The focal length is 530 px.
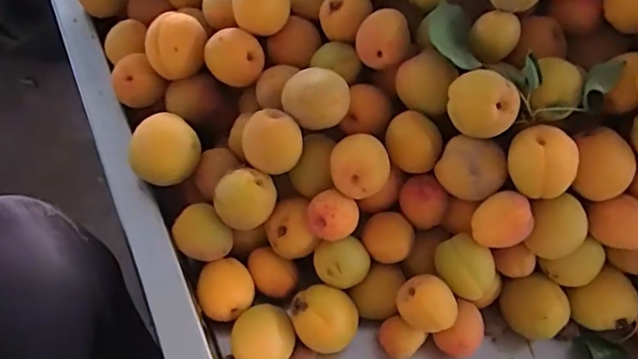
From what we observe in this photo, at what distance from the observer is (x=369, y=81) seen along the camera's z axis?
364mm

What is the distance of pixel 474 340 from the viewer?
34.3 cm

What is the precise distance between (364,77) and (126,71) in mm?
162

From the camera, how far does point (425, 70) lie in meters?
0.338

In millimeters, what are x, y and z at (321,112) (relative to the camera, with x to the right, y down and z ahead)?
(1, -40, 322)

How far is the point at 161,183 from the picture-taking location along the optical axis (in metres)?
0.344

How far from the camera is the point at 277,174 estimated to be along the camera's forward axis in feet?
1.124

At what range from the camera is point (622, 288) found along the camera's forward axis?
0.355m

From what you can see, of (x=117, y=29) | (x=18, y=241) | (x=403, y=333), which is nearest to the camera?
(x=18, y=241)

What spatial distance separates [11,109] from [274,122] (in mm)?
786

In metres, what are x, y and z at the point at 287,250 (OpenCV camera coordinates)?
(-0.020, 0.046, 0.345)

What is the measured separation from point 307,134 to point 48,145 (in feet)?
2.253

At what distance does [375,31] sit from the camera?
1.123 ft

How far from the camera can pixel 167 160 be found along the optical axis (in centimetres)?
33.8

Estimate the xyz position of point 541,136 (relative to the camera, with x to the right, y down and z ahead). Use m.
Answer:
(0.129, -0.024, 0.311)

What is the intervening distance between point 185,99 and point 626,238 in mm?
308

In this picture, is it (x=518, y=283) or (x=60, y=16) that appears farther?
(x=60, y=16)

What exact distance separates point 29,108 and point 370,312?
808mm

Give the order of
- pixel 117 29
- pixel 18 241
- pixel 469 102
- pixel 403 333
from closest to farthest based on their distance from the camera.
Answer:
pixel 18 241, pixel 469 102, pixel 403 333, pixel 117 29

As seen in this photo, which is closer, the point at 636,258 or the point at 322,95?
the point at 322,95

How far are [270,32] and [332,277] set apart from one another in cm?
17.1

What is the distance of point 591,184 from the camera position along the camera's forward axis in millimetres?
332

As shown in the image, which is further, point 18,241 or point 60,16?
point 60,16
